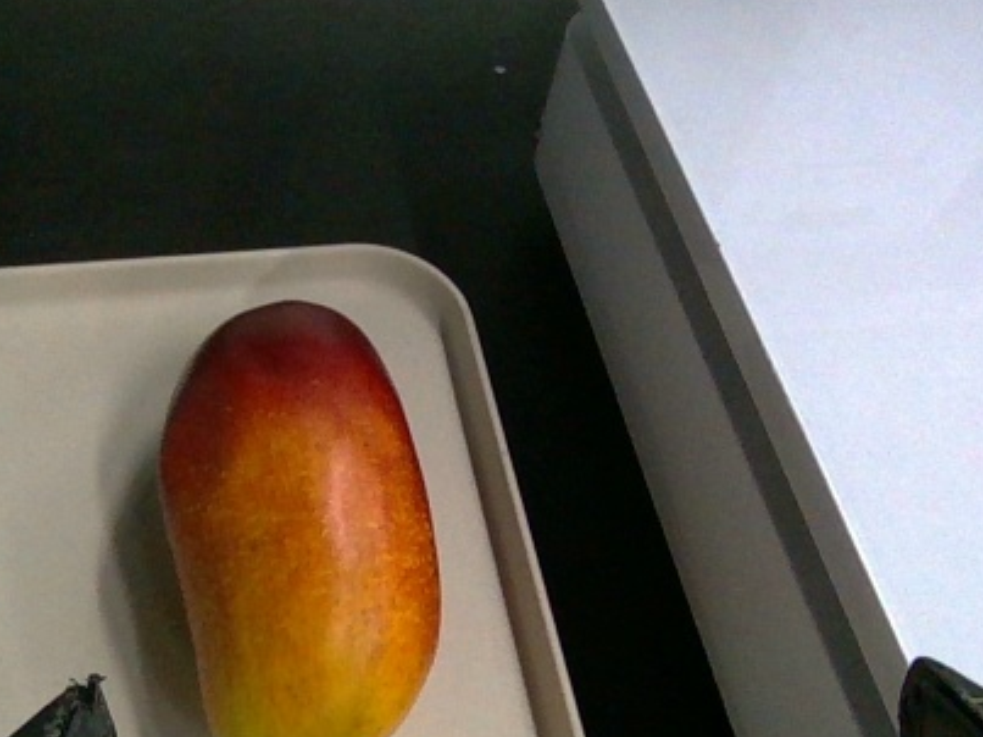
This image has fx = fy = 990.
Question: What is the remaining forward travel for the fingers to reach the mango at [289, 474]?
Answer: 0.106 m.

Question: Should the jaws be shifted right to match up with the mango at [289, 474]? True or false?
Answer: False.

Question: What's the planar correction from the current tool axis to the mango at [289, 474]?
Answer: Left: 0.035 m, down: 0.037 m.

